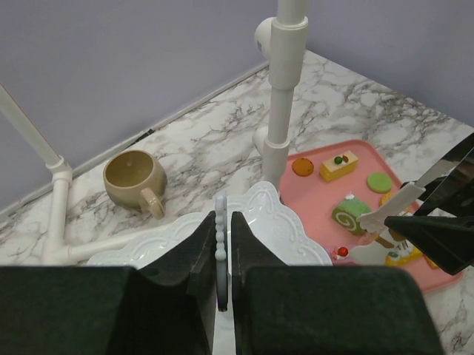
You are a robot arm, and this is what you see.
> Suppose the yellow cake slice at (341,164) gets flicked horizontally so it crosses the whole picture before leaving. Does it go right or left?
left
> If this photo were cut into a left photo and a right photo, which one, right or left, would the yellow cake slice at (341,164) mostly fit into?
right
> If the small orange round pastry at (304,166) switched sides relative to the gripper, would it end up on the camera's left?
yes
